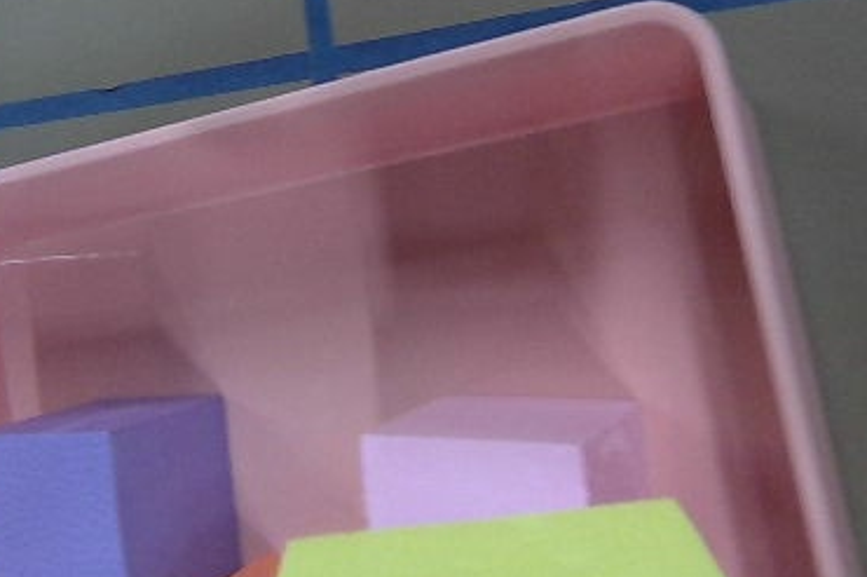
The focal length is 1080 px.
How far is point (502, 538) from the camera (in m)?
0.157
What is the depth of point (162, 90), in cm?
41.1
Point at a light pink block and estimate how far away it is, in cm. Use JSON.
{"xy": [488, 456], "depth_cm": 28.5}
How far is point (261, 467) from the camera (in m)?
0.385
